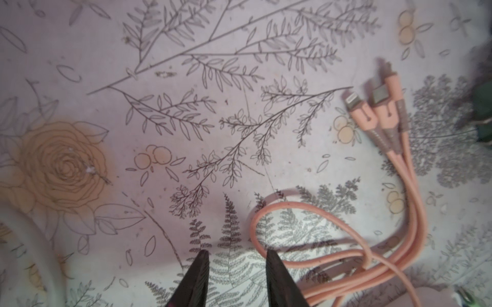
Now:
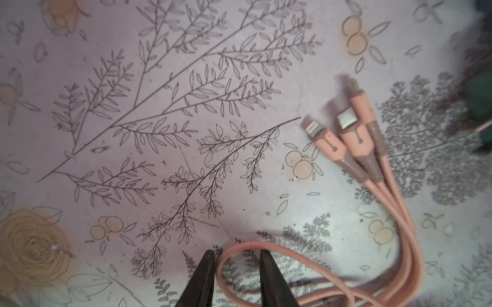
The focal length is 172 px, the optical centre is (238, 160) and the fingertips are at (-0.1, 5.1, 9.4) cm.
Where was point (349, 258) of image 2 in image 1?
[367, 222]
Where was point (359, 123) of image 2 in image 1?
[390, 99]
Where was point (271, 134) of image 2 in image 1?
[326, 97]
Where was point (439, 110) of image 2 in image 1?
[454, 106]
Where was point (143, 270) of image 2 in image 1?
[182, 209]
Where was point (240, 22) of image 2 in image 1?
out of view
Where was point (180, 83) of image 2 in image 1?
[258, 28]
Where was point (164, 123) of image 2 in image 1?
[234, 63]
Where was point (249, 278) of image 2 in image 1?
[281, 230]
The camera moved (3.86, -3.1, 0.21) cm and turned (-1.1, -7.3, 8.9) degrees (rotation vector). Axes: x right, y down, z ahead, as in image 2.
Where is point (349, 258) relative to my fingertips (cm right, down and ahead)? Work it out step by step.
In image 1: (367, 222)
Lens distortion: small
Corrected for the turn = (367, 222) rotated by (1.1, 7.3, -8.9) degrees = (413, 201)
Parallax in x = 413 - 349 = 64 px
Pixels from centre = 413 - 238 = 175 px
Depth = (focal length * move right - pixels from centre * move ahead) / parallax = (172 * 3.86 - 175 * 0.21) / 64 = (663.92 - 36.75) / 64 = 627.17 / 64 = 9.8 cm
Right of the camera ~ 6.3 cm
Down from the camera ~ 5.2 cm
Offset = (right, down, depth) - fingertips = (6.3, 5.2, 9.8) - (-0.1, 5.1, 9.4) = (6.4, 0.1, 0.4) cm
Would closing now pinch that exact spot? no
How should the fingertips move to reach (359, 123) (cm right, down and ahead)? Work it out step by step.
In image 1: (390, 99)
Lens distortion: small
Corrected for the turn = (390, 99) rotated by (1.1, 7.3, -8.9) degrees = (422, 59)
Parallax in y = 59 - 123 = -64 px
Pixels from centre = 59 - 160 = -101 px
Depth = (focal length * move down - pixels from centre * move ahead) / parallax = (172 * (-3.1) - (-101) * 0.21) / (-64) = (-533.2 - (-21.21)) / (-64) = -511.99 / (-64) = 8.0 cm
Right of the camera = (x - centre x) * depth / focal length = (359 - 238) * 8.0 / 172 = 5.6 cm
Down from the camera = (y - centre y) * depth / focal length = (123 - 160) * 8.0 / 172 = -1.7 cm
Offset = (right, down, depth) - fingertips = (5.6, -1.7, 8.0) - (-0.1, 5.1, 9.4) = (5.7, -6.8, -1.4) cm
Would closing now pinch that exact spot? no
